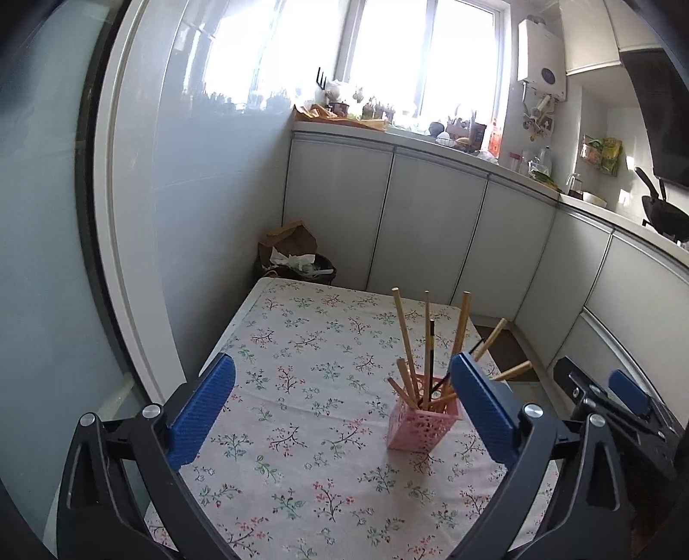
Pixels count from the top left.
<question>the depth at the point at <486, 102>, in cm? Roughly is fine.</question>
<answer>About 125 cm.</answer>
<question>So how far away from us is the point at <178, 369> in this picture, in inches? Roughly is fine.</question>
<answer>About 11 in.</answer>
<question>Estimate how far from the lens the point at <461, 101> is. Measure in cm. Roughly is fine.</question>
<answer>About 128 cm.</answer>
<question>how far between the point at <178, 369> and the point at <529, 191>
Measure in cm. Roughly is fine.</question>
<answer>About 129 cm.</answer>
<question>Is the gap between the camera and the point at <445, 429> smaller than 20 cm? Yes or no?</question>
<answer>No.</answer>
